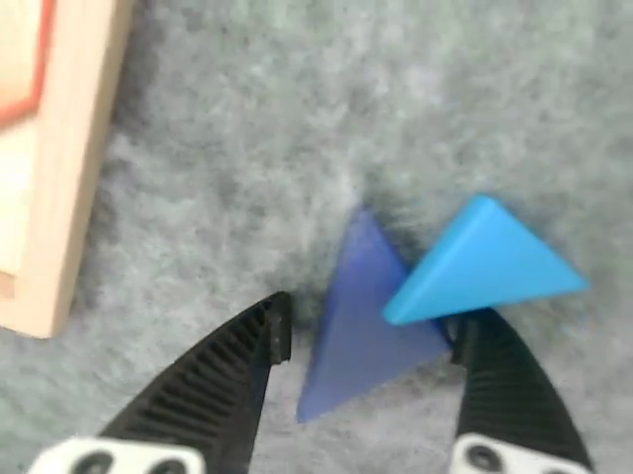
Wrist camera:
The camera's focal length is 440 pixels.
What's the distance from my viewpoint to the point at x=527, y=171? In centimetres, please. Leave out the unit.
9.6
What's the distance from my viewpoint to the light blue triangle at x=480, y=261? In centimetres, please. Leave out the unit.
9.6
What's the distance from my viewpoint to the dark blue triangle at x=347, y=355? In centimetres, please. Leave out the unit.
11.4
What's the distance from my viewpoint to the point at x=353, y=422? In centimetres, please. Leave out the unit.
13.7
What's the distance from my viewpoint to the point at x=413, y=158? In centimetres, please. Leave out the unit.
9.6
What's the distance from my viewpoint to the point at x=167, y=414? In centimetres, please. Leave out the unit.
8.3
